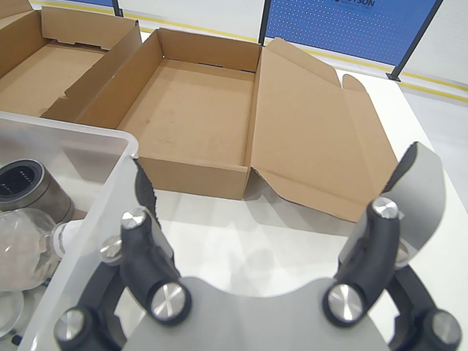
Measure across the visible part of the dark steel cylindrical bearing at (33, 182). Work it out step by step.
Real span ≈ 4.5 cm
Opposite edges: (29, 208), (38, 161)
Span in the image = √((38 - 29)² + (208 - 161)²) = 48 px
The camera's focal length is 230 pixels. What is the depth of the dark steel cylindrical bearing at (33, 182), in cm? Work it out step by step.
Distance from the camera = focal length × real span / span in the image = 230 × 4.5 / 48 = 21.6 cm
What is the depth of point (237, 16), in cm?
224.1
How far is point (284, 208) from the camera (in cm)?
31.1
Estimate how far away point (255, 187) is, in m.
0.327
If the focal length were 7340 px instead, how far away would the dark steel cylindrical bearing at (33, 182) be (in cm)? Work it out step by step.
Distance from the camera = focal length × real span / span in the image = 7340 × 4.5 / 48 = 688.1 cm
